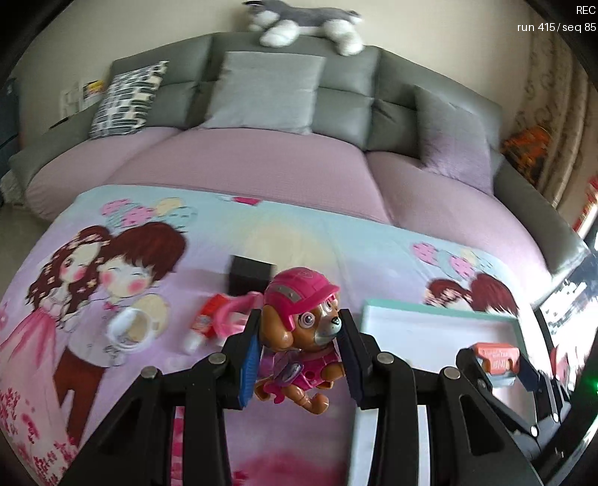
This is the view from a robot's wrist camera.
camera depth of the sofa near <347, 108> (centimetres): 78.2
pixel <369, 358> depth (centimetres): 7.8
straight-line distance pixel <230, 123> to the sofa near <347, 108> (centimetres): 46.9
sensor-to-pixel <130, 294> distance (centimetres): 23.4
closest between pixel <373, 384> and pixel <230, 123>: pixel <373, 384>
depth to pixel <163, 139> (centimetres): 71.2
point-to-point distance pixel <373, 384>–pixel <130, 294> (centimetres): 29.1
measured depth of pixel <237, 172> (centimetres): 49.0
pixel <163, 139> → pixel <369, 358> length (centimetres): 98.8
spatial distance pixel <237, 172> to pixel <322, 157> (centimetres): 25.9
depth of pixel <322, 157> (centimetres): 61.1
